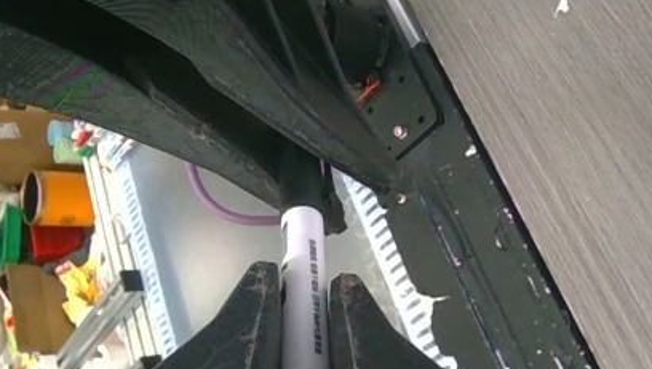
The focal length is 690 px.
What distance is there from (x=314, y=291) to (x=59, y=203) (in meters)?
2.808

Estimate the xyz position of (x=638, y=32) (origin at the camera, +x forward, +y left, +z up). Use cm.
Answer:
(42.0, -18.9, 9.2)

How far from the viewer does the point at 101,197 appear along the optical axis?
3.242ft

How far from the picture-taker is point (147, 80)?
0.158 metres

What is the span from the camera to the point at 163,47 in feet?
0.541

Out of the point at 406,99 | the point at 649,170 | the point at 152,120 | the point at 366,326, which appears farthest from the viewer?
the point at 406,99

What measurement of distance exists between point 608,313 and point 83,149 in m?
0.812

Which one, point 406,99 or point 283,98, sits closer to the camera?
point 283,98

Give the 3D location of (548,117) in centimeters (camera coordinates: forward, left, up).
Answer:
(46.3, -14.9, 4.5)

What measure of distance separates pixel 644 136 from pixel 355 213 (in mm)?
250

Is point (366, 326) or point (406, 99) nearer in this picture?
point (366, 326)

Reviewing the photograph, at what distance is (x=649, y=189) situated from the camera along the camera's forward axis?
1.346ft

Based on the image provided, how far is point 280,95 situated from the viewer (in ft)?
0.532

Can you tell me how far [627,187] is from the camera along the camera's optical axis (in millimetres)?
420

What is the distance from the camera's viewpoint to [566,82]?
0.453 m

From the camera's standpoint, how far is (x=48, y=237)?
2796mm

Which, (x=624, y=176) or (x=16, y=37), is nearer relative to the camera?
(x=16, y=37)

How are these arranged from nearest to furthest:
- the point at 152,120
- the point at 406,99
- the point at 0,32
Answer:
the point at 0,32, the point at 152,120, the point at 406,99

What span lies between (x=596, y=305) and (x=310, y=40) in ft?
1.036

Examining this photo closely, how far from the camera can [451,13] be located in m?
0.529

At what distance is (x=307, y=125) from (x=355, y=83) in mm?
414

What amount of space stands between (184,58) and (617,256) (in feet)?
1.114

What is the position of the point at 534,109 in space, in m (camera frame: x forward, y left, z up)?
(0.472, -0.142, 0.051)
